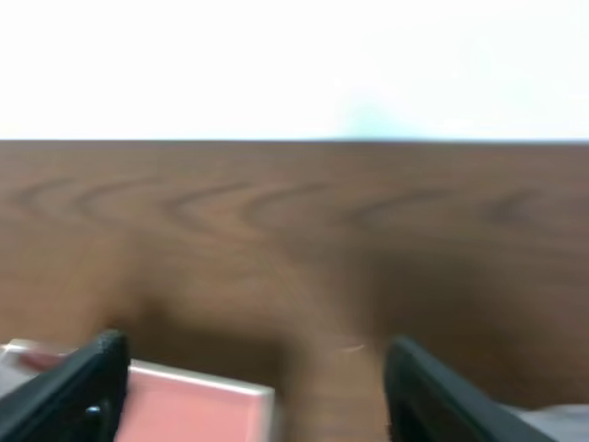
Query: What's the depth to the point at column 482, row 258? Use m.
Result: Close to 0.371 meters.
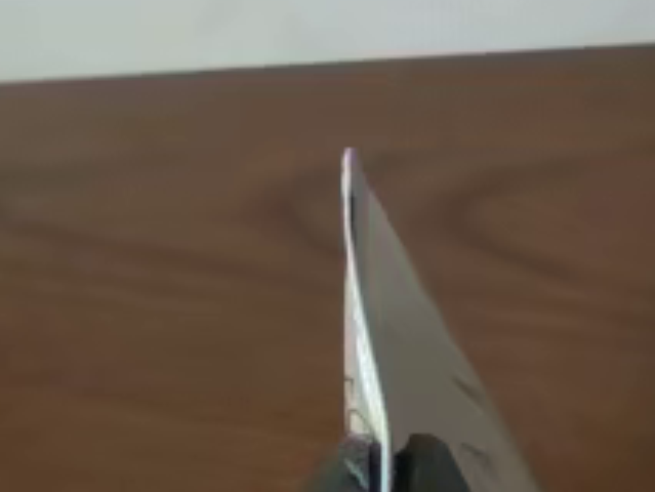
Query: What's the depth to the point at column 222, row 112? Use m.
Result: Close to 0.522 meters.
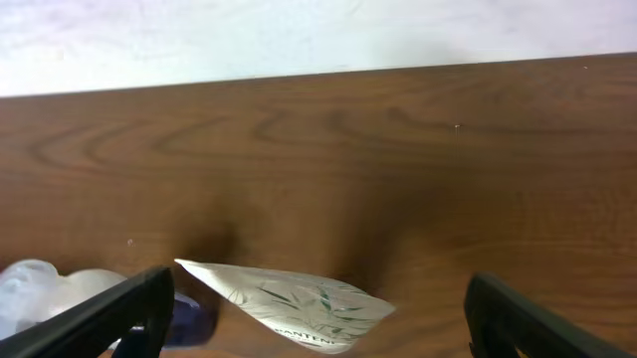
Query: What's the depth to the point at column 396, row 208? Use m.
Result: Close to 0.329 meters.
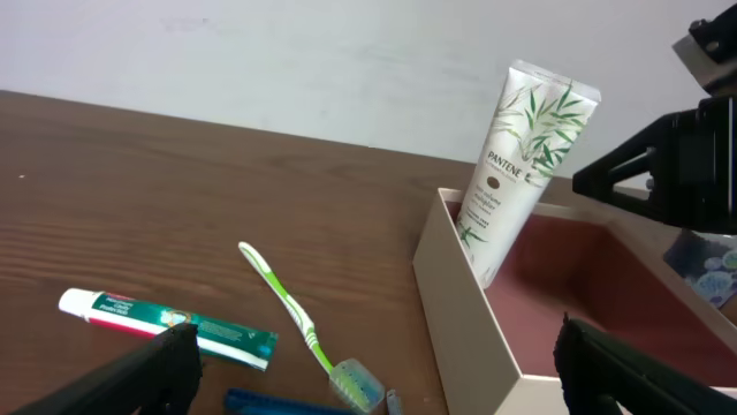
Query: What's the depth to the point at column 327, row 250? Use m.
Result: Close to 0.381 meters.
